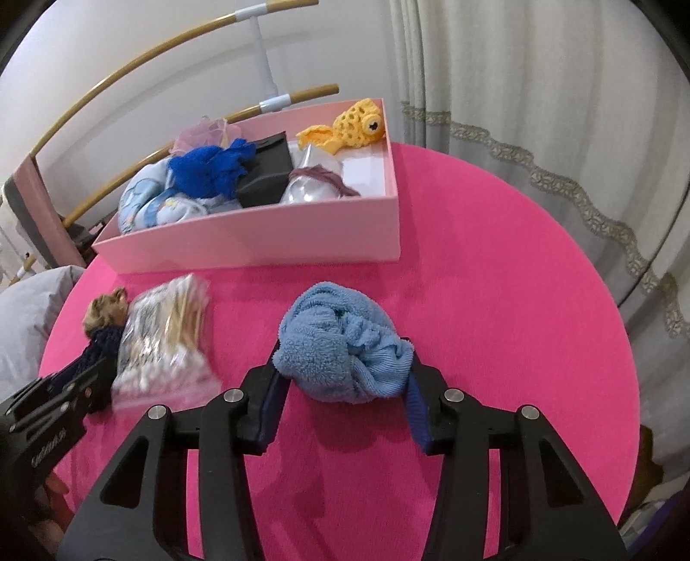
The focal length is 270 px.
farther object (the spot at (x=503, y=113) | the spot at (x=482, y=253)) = The spot at (x=503, y=113)
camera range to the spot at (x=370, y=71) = 46.4 in
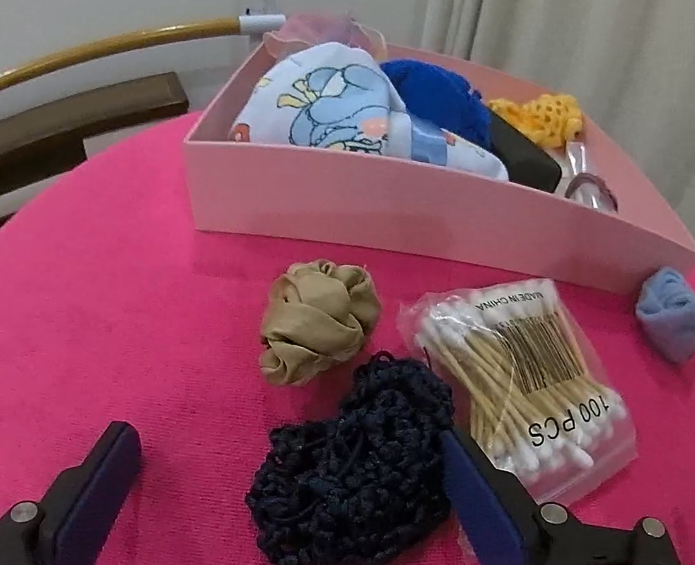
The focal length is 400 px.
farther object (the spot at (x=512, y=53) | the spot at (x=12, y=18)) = The spot at (x=512, y=53)
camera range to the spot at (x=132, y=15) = 36.4 in
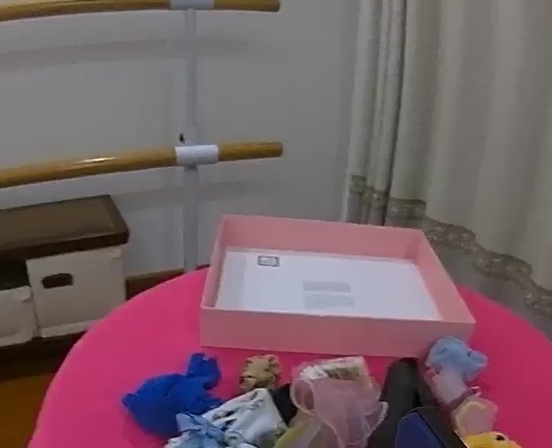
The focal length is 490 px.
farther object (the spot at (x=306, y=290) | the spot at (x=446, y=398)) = The spot at (x=306, y=290)
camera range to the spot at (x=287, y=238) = 24.8 in
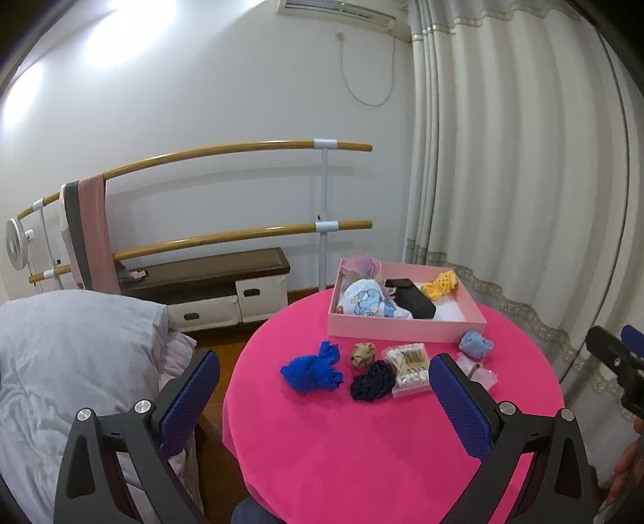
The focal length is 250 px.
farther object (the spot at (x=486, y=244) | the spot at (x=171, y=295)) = The spot at (x=171, y=295)
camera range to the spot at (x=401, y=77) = 52.5 in
